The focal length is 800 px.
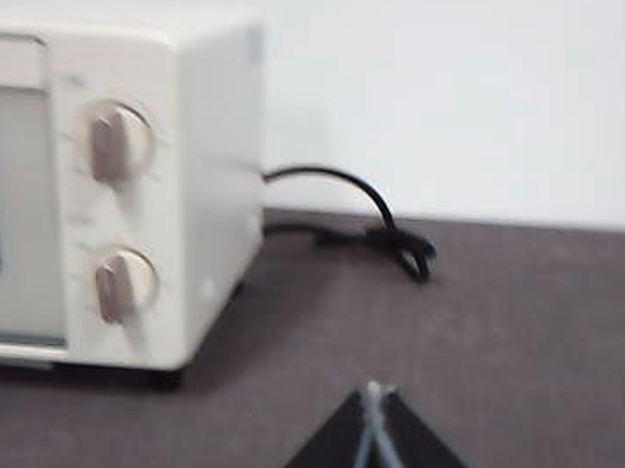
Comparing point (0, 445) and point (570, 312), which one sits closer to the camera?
point (0, 445)

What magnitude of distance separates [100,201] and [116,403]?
0.123 meters

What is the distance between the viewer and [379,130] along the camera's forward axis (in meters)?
0.793

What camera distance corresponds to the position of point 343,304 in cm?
60.4

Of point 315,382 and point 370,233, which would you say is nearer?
point 315,382

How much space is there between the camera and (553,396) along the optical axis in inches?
19.01

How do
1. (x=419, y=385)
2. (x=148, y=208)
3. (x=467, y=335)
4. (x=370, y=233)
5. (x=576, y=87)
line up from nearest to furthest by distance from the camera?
(x=148, y=208) → (x=419, y=385) → (x=467, y=335) → (x=370, y=233) → (x=576, y=87)

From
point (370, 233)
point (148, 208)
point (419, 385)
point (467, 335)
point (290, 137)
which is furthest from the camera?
point (290, 137)

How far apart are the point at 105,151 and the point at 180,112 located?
0.040 metres

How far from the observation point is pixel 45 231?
0.427 metres

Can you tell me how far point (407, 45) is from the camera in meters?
0.759

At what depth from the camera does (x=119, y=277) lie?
418mm

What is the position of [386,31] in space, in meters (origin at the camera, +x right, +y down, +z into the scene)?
(0.070, -0.192, 0.756)

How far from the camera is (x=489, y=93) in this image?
76.8cm

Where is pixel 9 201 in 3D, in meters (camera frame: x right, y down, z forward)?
(-0.153, -0.017, 0.425)

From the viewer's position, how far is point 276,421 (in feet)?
1.474

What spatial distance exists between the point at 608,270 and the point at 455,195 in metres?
0.180

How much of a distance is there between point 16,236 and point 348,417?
13.94 inches

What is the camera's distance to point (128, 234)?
1.373ft

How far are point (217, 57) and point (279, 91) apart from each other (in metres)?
0.335

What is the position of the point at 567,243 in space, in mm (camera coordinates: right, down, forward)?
(247, 9, 759)

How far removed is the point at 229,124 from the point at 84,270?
0.427 feet

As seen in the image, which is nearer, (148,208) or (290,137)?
(148,208)
